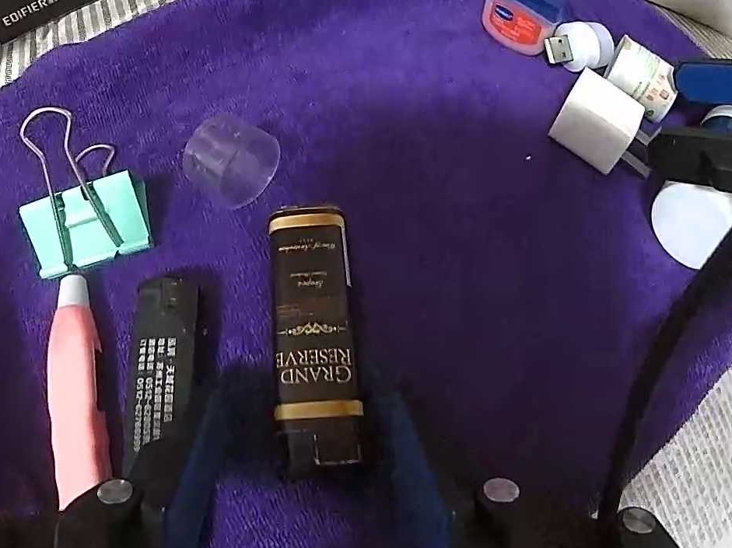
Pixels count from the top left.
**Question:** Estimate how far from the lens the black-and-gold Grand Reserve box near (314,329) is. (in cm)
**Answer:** 12.7 centimetres.

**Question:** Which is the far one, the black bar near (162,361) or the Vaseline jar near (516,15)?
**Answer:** The Vaseline jar.

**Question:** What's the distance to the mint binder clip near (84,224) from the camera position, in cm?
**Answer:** 14.2 centimetres.

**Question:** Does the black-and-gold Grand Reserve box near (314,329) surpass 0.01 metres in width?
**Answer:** Yep.

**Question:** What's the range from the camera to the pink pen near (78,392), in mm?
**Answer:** 121 millimetres.

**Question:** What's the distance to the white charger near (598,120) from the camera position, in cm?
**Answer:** 13.9 centimetres.

